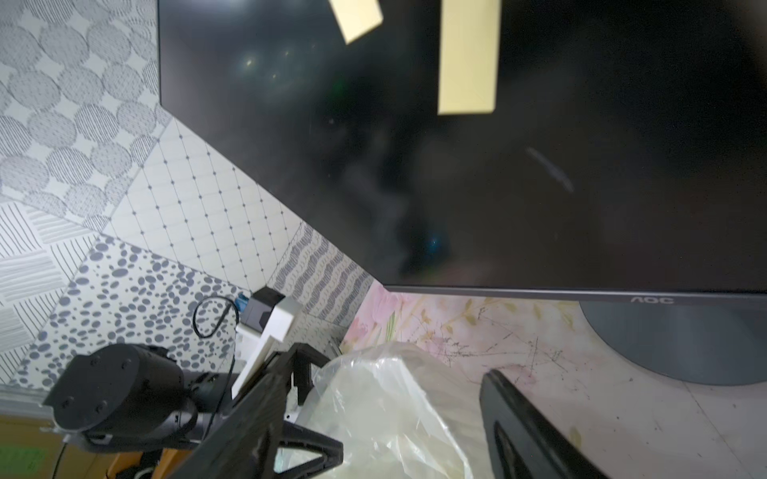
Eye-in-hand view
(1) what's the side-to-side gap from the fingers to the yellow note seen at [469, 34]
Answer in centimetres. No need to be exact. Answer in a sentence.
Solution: The left-right offset of the yellow note seen at [469, 34] with respect to the end effector is 3 cm right.
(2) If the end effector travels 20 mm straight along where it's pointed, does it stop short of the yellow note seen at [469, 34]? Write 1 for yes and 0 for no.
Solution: 1
